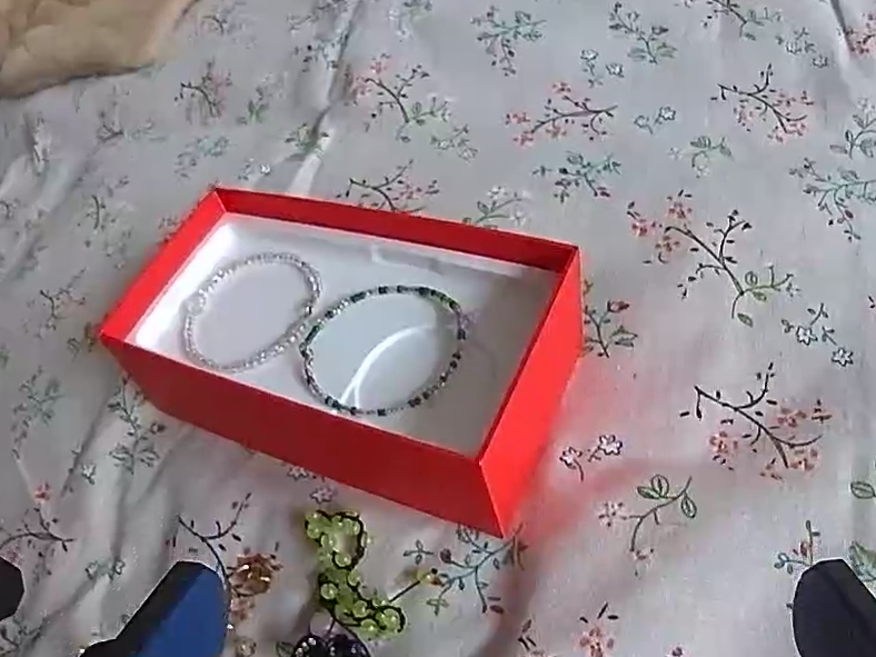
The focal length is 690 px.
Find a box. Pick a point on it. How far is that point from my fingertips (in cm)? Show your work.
Where the fingertips would meet: at (522, 562), depth ≈ 12.9 cm
Box: at (458, 457), depth ≈ 19.9 cm
Forward = object depth - fingertip depth = 19.9 - 12.9 = 7.0 cm
Right of the fingertips ≈ -1.8 cm
Down from the fingertips ≈ -1.2 cm
Distance = sqrt(forward^2 + right^2 + down^2) = sqrt(7.0^2 + (-1.8)^2 + (-1.2)^2) = 7.3 cm
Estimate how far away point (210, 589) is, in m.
0.098
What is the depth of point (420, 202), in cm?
34.5
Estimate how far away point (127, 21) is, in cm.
47.1
